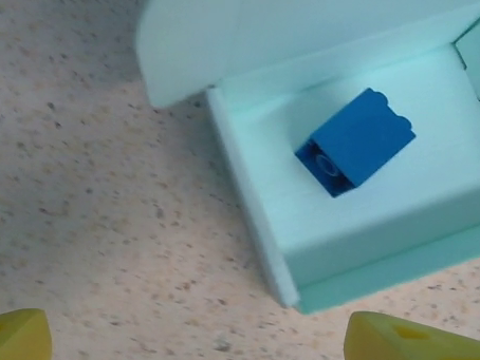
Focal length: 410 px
Hey, is the dark blue cube seen at (358, 139) more than 30 cm away from the gripper's fingertips if you measure in a straight line? Write 1 for yes and 0 for no.
=> 0
To bring the box seen at (281, 22) to the dark blue cube seen at (358, 139), is the motion to the right or to the left in the image?
=> right
To reach the box seen at (281, 22), which vertical direction in the picture must the dark blue cube seen at (358, 139) travel?
=> up
